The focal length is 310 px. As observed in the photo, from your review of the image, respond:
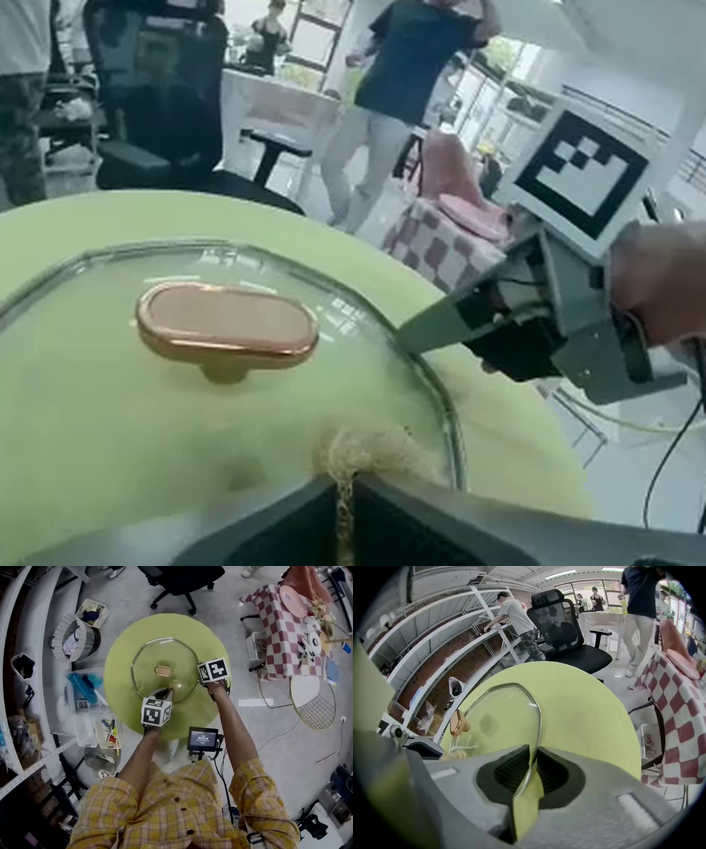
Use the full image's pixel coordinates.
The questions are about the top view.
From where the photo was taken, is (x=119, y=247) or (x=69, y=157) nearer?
(x=119, y=247)

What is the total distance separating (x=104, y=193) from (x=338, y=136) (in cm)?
174.4

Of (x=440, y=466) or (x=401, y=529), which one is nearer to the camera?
(x=401, y=529)

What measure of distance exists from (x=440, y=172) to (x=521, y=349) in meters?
1.32

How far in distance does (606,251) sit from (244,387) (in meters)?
0.21

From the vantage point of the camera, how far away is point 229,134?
4.931 ft

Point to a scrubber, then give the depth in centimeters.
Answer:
(369,460), 11.1 centimeters

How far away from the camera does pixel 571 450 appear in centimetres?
23.7

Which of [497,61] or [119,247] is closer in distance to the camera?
[119,247]

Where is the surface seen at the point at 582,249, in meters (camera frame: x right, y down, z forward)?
(0.115, -0.019, 0.140)

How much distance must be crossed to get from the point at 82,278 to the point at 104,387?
0.10 meters

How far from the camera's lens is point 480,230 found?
0.91 meters

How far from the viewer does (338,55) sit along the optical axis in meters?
4.73

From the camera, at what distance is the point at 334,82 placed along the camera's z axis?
197.77 inches

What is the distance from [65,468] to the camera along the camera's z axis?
9.4cm

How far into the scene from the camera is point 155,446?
0.12m

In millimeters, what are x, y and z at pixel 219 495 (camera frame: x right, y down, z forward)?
(-62, 98, 119)

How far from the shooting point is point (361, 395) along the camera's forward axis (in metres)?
0.20
